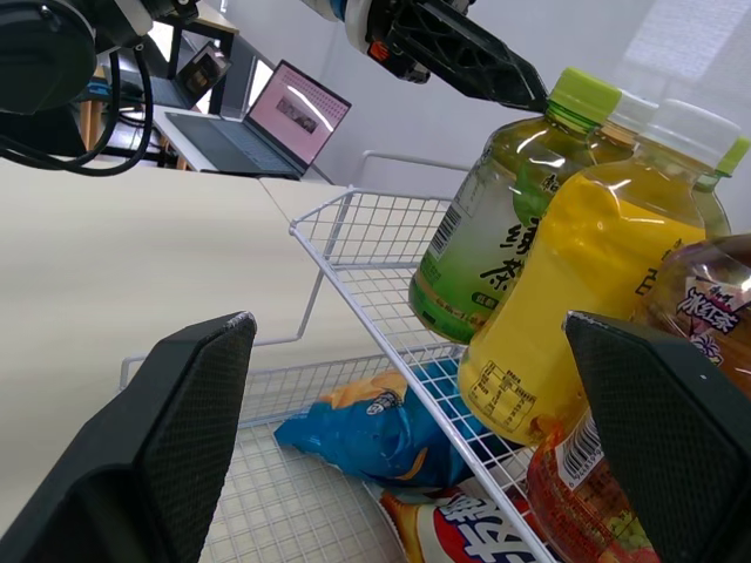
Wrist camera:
- Depth of the green cap located at (588, 96) from the viewer in cm? Round it. Just the number.
= 19
- Range to the white cap located at (684, 128) in cm? Round it. Just the number.
= 16
